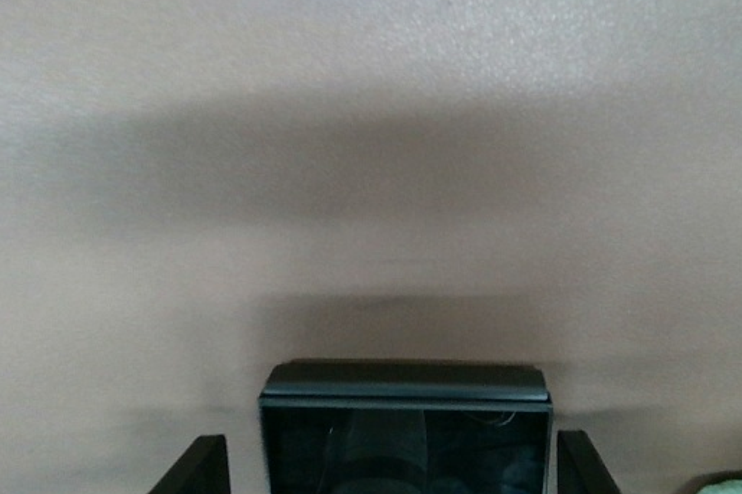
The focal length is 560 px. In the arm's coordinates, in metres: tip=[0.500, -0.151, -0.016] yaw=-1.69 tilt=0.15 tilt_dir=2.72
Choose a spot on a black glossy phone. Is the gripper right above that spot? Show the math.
Black glossy phone: pixel (405, 483)
Spot straight below the gripper: (393, 442)
Offset right in the picture ≈ 0.005 m
Offset up in the picture ≈ 0.000 m
Picture right, in the arm's axes = (cos(yaw), sin(yaw)) = (cos(-1.69), sin(-1.69)) = (-0.119, -0.993)
Picture up, in the arm's axes = (-sin(yaw), cos(yaw)) = (0.993, -0.119)
Move = offset right × picture right + offset up × picture up = 0.005 × (-0.119, -0.993) + 0.000 × (0.993, -0.119) = (-0.001, -0.005) m
Target = tip + move = (0.500, -0.151) + (-0.001, -0.005) = (0.499, -0.156) m
Distance to move = √((-0.001)² + (-0.005)²) = 0.005 m
Lined up (within 0.02 m)? 0.005 < 0.02, so yes
